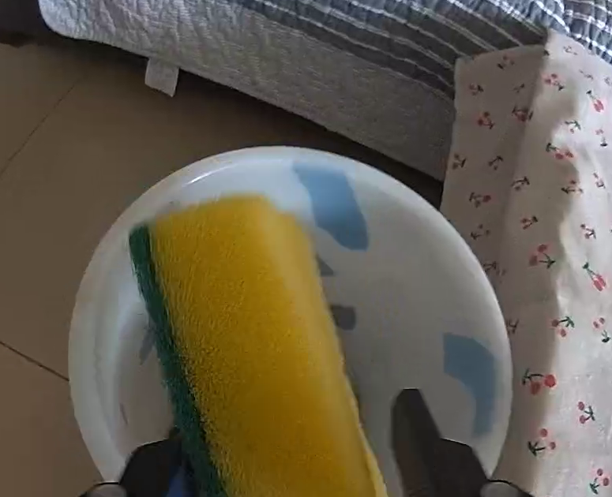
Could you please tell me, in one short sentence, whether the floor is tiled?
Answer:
Yes, the floor is tiled.
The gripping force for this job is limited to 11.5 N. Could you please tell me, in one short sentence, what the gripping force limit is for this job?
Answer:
The gripping force limit is 11.5 N.
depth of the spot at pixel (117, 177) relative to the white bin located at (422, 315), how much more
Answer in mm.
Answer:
About 287 mm.
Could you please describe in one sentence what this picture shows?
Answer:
A gripper holds a yellow and green sponge over a round white basin with blue patches, beside a bed and a cherry-print cloth on a tiled floor.
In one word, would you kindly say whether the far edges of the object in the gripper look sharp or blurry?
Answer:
Blurry
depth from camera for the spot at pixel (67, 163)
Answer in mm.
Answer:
I'd estimate 529 mm.
